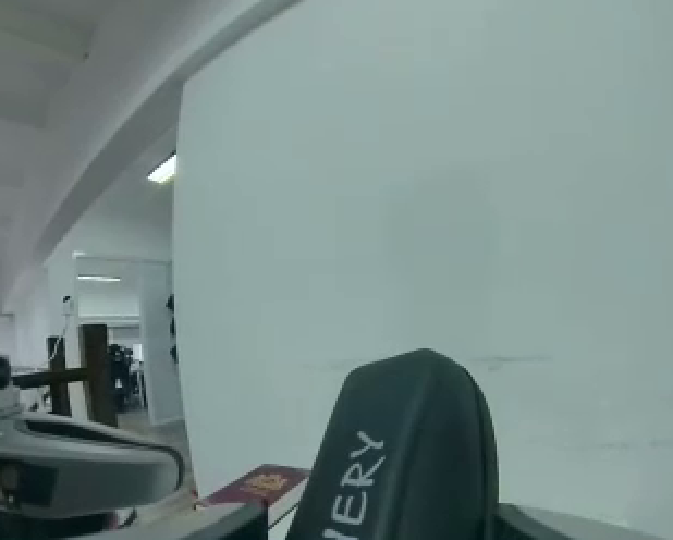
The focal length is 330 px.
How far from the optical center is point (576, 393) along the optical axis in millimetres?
411

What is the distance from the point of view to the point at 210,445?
0.89 metres

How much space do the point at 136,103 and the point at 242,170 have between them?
90.2 cm

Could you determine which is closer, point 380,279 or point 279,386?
point 380,279

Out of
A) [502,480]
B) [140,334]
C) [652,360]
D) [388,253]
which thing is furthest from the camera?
[140,334]

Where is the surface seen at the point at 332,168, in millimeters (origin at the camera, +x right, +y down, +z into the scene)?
(-11, -222, 739)

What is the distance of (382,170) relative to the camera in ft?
2.19

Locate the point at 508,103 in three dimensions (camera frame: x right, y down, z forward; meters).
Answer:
(0.296, -0.316, 0.546)

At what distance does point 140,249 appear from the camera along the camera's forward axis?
14.085 ft

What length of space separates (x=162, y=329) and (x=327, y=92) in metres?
4.58

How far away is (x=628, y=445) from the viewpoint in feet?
1.13

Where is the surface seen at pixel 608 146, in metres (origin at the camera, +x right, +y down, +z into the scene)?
(0.428, -0.229, 0.441)

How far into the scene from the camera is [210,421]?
2.930 ft

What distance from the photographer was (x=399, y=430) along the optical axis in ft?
0.24

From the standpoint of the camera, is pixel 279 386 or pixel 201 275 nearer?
pixel 279 386

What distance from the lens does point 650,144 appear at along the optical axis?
1.320 ft

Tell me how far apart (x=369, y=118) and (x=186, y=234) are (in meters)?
0.66

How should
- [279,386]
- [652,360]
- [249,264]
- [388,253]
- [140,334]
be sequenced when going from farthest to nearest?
[140,334] → [249,264] → [279,386] → [388,253] → [652,360]

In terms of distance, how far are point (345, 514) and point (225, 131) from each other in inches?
43.13

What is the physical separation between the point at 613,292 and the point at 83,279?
515.7 centimetres

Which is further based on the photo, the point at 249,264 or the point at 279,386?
the point at 249,264

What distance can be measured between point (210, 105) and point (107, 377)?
1.67m

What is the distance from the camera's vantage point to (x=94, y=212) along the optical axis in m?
3.95
